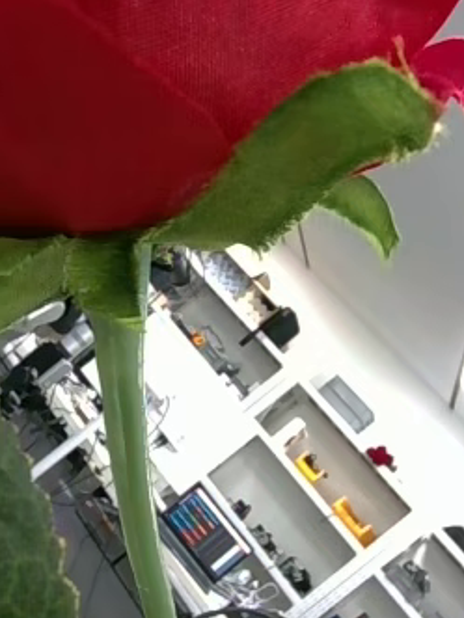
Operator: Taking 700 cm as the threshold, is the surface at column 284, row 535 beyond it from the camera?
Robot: no
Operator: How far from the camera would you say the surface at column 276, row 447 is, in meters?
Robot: 5.625 m
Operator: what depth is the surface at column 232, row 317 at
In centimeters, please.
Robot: 628.6 cm
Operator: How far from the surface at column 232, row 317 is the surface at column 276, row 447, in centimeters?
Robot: 124.2 cm
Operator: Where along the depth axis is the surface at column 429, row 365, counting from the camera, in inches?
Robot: 230.4 in
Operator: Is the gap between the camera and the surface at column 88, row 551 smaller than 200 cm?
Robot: no
